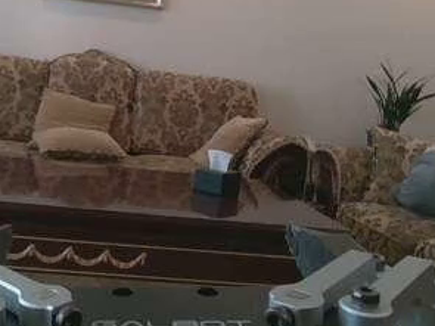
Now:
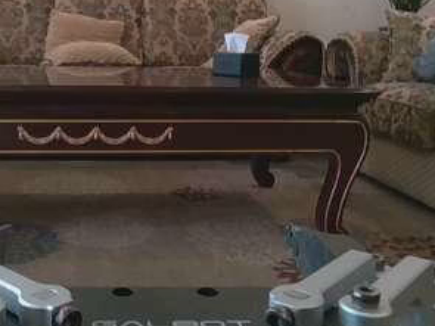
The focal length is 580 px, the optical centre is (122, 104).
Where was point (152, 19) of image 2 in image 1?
[143, 106]
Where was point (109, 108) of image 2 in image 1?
[85, 229]
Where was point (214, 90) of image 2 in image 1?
[189, 221]
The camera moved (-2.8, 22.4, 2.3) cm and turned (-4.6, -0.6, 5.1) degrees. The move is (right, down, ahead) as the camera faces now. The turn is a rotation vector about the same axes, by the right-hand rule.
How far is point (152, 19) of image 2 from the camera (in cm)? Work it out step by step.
In image 1: (143, 106)
Lens distortion: small
Corrected for the turn = (143, 106) rotated by (4.6, 0.6, -5.1) degrees = (147, 57)
Disparity in y = 57 - 19 = 38 px
Pixels from centre = 57 - 104 = -47 px
Depth = (focal length * move down - pixels from centre * move ahead) / disparity = (580 * 22.4 - (-47) * 2.3) / 38 = (12992 - (-108.1)) / 38 = 13100.1 / 38 = 344.7 cm
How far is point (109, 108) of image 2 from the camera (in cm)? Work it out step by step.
In image 1: (85, 229)
Lens distortion: small
Corrected for the turn = (85, 229) rotated by (4.6, 0.6, -5.1) degrees = (101, 183)
Disparity in y = 183 - 108 = 75 px
Pixels from centre = 183 - 104 = 79 px
Depth = (focal length * move down - pixels from centre * move ahead) / disparity = (580 * 22.4 - 79 * 2.3) / 75 = (12992 - 181.7) / 75 = 12810.3 / 75 = 170.8 cm
